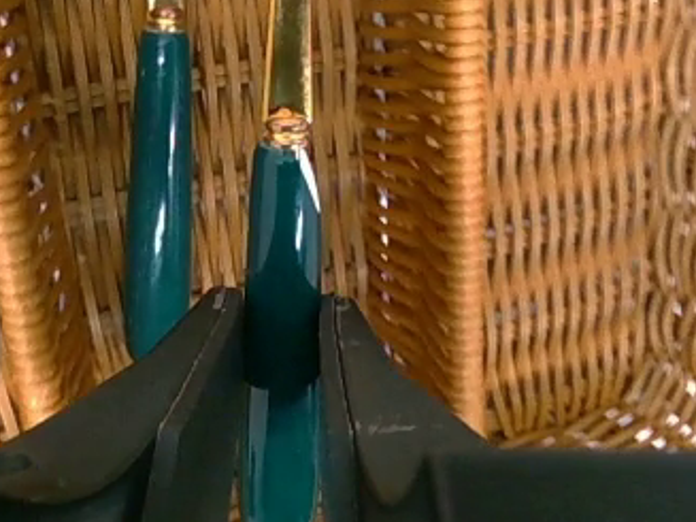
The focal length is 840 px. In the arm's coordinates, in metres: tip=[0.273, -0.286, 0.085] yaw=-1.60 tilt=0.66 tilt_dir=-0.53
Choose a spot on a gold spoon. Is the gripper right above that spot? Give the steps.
Gold spoon: pixel (164, 143)
Going straight down, the gripper lands at: (274, 309)
Offset right in the picture: about -0.010 m
Offset up in the picture: about 0.021 m
Picture right, in the arm's axes = (cos(yaw), sin(yaw)) = (cos(-1.60), sin(-1.60)) = (-0.029, -1.000)
Picture up, in the arm's axes = (-sin(yaw), cos(yaw)) = (1.000, -0.029)
Move = offset right * picture right + offset up * picture up = -0.010 * (-0.029, -1.000) + 0.021 * (1.000, -0.029) = (0.021, 0.009) m
Target = tip + move = (0.273, -0.286) + (0.021, 0.009) = (0.294, -0.277) m
Length of the move = sqrt(0.021^2 + 0.009^2) = 0.023 m
Lined up (within 0.02 m)? 0.023 >= 0.02, so no
